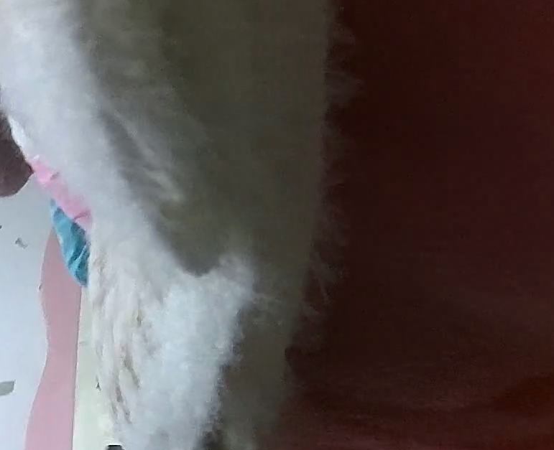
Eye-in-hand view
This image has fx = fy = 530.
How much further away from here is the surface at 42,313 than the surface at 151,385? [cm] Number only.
159
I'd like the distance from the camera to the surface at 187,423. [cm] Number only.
8
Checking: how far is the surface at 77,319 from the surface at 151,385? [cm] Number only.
166
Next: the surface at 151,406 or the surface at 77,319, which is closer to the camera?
surface at 151,406
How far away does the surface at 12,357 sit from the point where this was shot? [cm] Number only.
156
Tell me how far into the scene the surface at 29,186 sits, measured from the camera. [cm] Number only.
210
